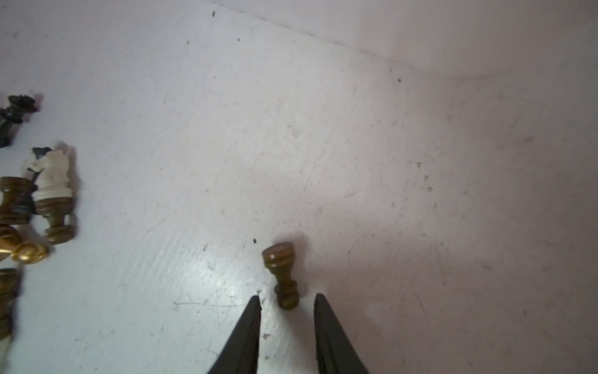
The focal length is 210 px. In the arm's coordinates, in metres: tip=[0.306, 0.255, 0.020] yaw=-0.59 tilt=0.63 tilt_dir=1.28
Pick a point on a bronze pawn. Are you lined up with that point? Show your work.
Bronze pawn: at (283, 275)
Going straight down, the gripper lands at: (292, 300)
Error right in the image: about -0.003 m
Error up in the image: about 0.012 m
Image right, in the arm's axes = (cos(yaw), sin(yaw)) = (cos(-0.59), sin(-0.59)) = (0.831, -0.556)
Image up, in the arm's axes = (-sin(yaw), cos(yaw)) = (0.556, 0.831)
Move = error right * image right + error up * image up = -0.003 * (0.831, -0.556) + 0.012 * (0.556, 0.831) = (0.004, 0.012) m
Goal = tip + move = (0.306, 0.255) + (0.004, 0.012) = (0.310, 0.267) m
Distance to move = sqrt(0.004^2 + 0.012^2) = 0.013 m
Lined up (within 0.02 m)? 0.013 < 0.02, so yes
